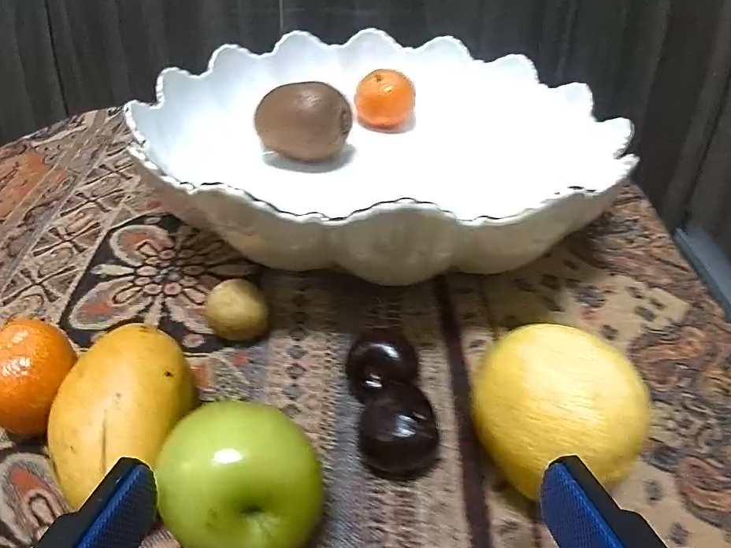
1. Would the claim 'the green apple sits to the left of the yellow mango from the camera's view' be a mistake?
yes
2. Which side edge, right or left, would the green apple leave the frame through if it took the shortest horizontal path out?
left
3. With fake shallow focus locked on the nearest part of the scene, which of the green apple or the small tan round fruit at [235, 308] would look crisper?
the green apple
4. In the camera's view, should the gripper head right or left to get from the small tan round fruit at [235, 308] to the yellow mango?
left
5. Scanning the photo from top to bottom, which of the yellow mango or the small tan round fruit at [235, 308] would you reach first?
the small tan round fruit
